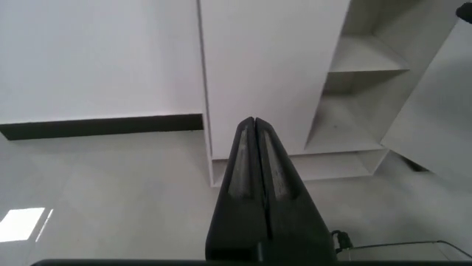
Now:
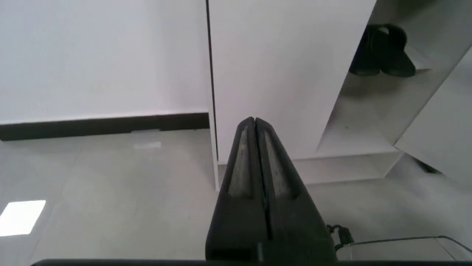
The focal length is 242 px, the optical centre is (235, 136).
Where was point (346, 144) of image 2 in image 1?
[335, 142]
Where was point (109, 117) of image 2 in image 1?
[106, 121]
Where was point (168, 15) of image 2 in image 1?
[163, 22]
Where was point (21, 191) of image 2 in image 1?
[19, 194]
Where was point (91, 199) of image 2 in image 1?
[89, 201]
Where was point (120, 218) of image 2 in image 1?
[118, 218]
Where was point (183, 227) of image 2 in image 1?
[179, 226]
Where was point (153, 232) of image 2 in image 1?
[150, 231]
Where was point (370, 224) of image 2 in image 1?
[360, 219]
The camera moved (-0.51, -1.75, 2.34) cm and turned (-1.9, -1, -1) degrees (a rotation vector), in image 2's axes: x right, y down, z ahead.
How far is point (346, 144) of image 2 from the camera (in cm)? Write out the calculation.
In image 1: (335, 142)
Lens distortion: small
Without the rotation = (335, 142) rotated by (1.9, 1, 1) degrees = (340, 136)
Shift in y = 136 − 144 = -8 px, too small to triangulate
Depth by eye ≈ 54.1 cm
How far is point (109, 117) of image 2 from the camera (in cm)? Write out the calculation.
In image 1: (106, 121)
Lens distortion: small
Without the rotation = (106, 121) rotated by (1.9, 1, 1) degrees = (111, 111)
Shift in y = 111 − 117 = -6 px, too small to triangulate
Depth by eye ≈ 68.3 cm
